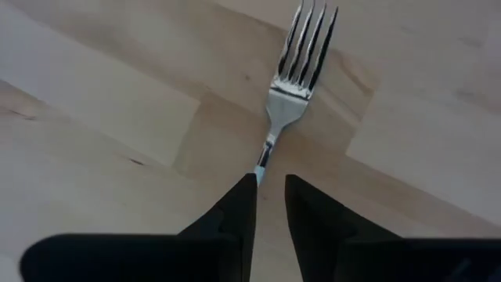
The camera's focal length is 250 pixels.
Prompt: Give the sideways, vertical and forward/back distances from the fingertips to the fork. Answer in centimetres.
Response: 0.8 right, 3.6 up, 2.9 forward

